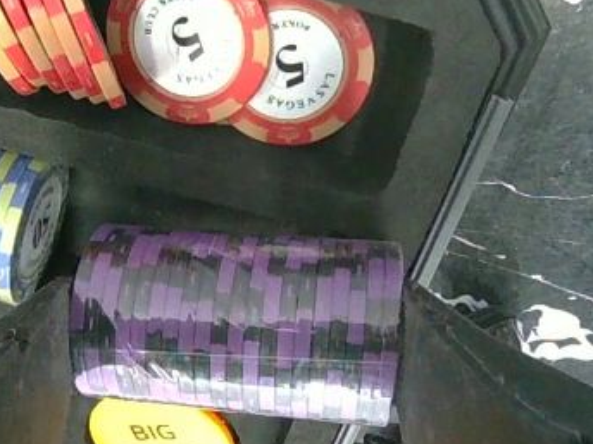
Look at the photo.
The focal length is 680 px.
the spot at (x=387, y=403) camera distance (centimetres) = 14.6
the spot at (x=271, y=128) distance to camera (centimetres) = 16.4
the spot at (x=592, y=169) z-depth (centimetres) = 20.9
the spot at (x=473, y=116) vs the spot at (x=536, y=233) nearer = spot at (x=473, y=116)
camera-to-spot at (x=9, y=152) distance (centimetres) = 15.1
